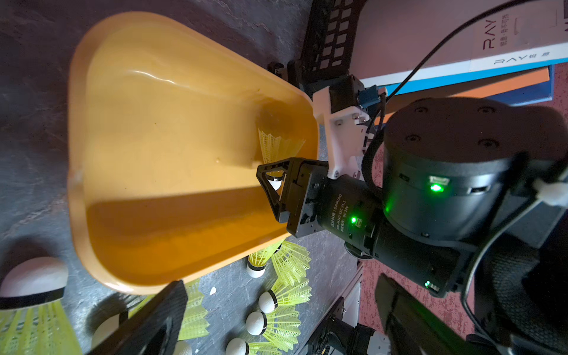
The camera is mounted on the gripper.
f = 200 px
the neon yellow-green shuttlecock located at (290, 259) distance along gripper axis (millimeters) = 156
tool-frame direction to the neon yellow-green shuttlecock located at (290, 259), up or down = down
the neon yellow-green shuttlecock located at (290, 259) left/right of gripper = right
